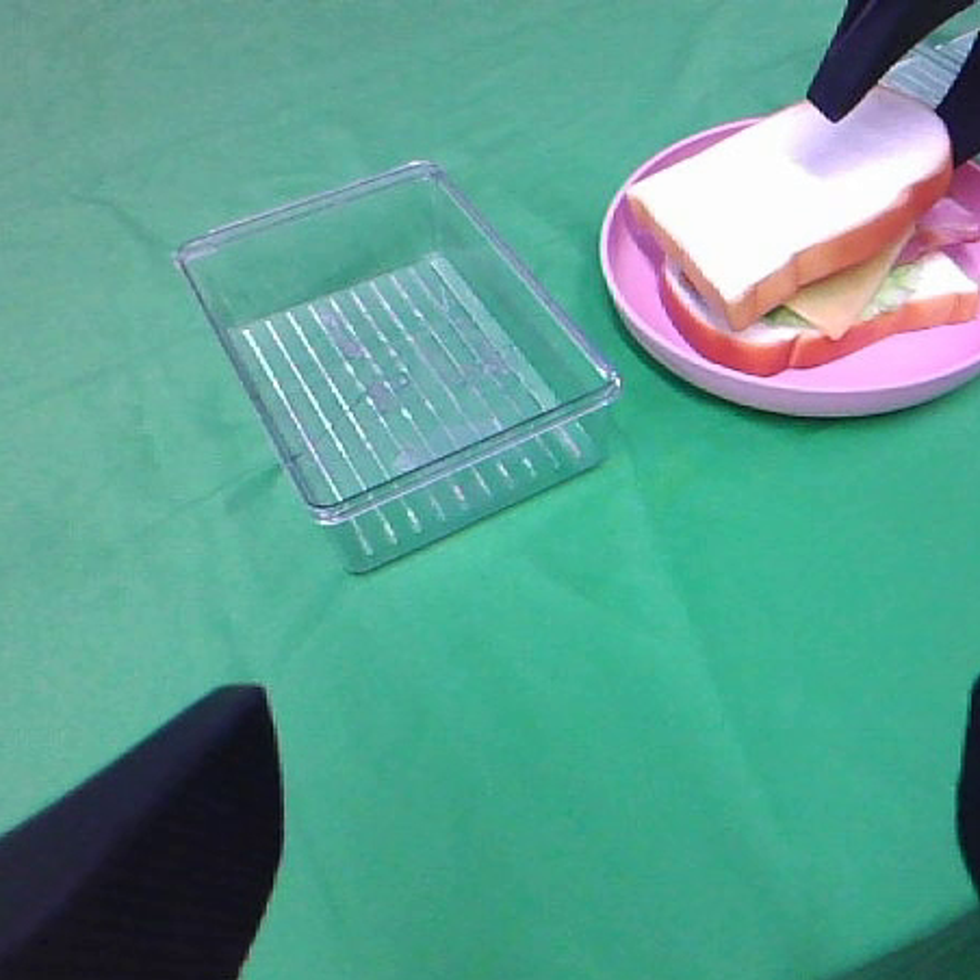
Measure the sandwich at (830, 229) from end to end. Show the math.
Physical span ≈ 13.8 cm
Edge pixels: (659, 289), (946, 189)
Span in pixels = √((946 - 659)² + (289 - 189)²) = 304 px
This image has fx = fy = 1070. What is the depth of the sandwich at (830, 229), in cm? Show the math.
Depth = focal length · physical span / span in pixels = 1070 · 13.8 / 304 = 48.6 cm
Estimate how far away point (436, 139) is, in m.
0.64
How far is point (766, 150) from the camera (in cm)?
51.0
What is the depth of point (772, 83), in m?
0.67
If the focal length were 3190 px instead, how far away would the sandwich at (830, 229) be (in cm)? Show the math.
Depth = focal length · physical span / span in pixels = 3190 · 13.8 / 304 = 144.8 cm
